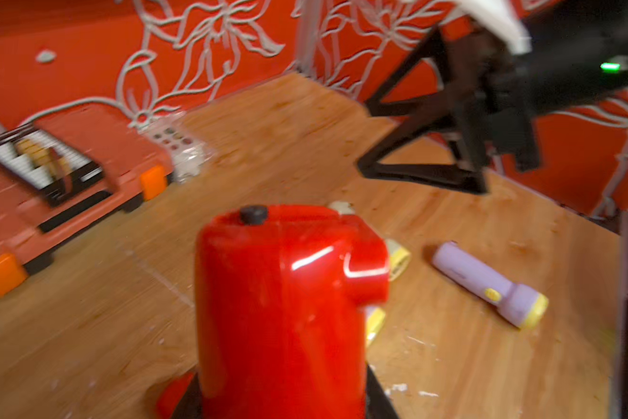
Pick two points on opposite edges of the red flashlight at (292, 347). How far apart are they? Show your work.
Actual span ~ 3.4 cm
Opposite edges: (198, 347), (366, 347)
Span in the image = 366 - 198 = 168 px
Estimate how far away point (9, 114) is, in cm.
44.4
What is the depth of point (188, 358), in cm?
32.0
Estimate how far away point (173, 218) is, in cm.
44.3
